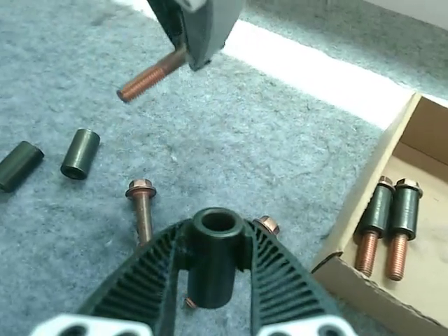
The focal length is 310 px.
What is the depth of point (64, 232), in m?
0.207
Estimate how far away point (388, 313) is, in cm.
17.1
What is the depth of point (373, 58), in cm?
33.4
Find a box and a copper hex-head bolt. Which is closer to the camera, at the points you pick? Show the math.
Box: at (409, 306), depth ≈ 15.4 cm
Copper hex-head bolt: at (408, 195), depth ≈ 22.3 cm
Depths: 15.4 < 22.3
Answer: box
